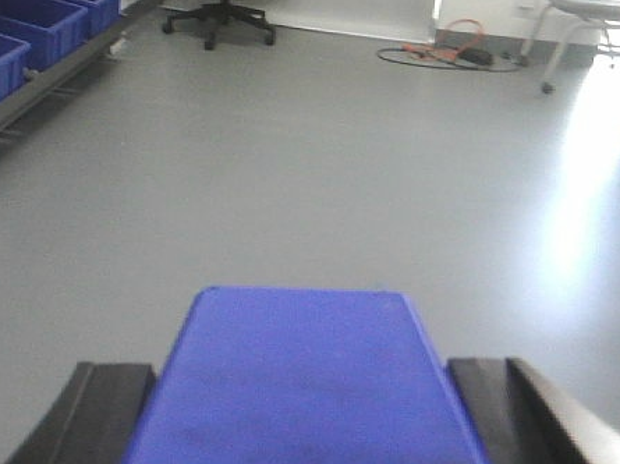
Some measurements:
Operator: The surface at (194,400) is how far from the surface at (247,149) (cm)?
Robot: The distance is about 250.2 centimeters.
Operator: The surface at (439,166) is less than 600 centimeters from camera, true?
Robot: yep
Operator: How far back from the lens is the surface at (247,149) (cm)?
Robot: Looks like 255.9 centimeters.
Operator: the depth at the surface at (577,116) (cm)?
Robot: Approximately 310.1 centimeters.
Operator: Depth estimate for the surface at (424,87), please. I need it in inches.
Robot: Estimated at 130.2 inches.
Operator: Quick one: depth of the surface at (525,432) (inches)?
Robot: Roughly 3.7 inches.
